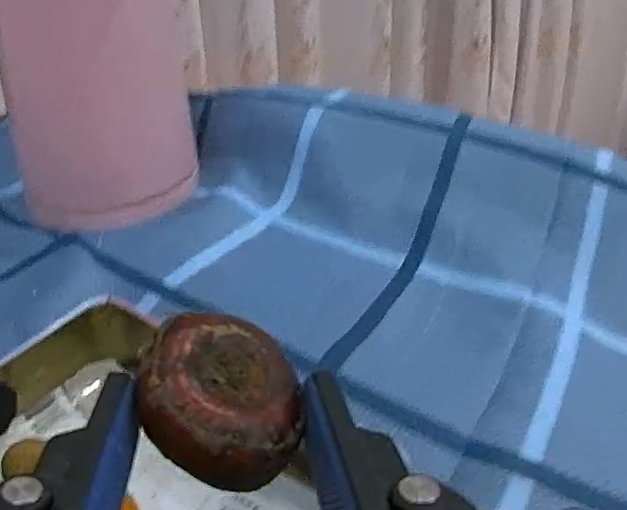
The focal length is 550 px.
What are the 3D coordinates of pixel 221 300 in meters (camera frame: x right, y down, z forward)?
(-0.049, 0.024, 0.288)

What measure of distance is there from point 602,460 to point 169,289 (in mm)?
240

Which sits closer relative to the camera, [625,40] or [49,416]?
[49,416]

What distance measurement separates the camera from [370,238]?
34.2 cm

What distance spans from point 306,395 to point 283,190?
0.283m

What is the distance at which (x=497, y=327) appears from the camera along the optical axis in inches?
10.73

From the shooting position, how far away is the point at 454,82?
1.327 meters

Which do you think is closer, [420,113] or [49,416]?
[49,416]

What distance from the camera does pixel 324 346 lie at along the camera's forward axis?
0.263 m

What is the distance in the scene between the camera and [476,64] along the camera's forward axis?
1.278 m

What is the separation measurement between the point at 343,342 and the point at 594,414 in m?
0.131

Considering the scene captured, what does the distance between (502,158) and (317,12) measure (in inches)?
35.16

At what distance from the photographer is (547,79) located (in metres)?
1.549

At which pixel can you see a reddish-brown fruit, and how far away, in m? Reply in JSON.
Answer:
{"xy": [220, 399], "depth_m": 0.103}

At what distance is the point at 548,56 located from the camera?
1.506 m

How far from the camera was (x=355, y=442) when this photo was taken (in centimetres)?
9.4

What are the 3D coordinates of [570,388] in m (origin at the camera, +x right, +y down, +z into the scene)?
(0.127, 0.063, 0.236)

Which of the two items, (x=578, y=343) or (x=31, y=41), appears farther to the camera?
(x=31, y=41)
